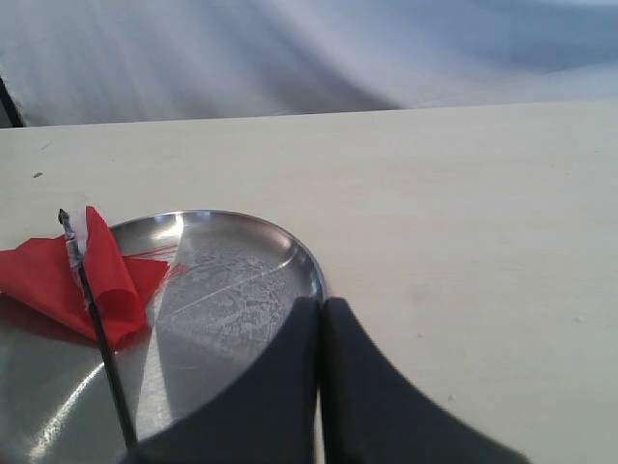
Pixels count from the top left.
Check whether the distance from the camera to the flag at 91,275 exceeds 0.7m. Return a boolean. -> false
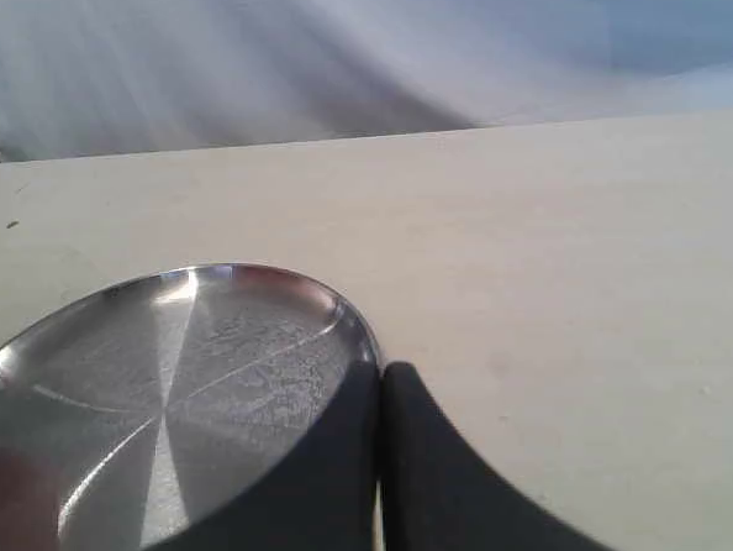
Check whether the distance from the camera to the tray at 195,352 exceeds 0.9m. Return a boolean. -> false
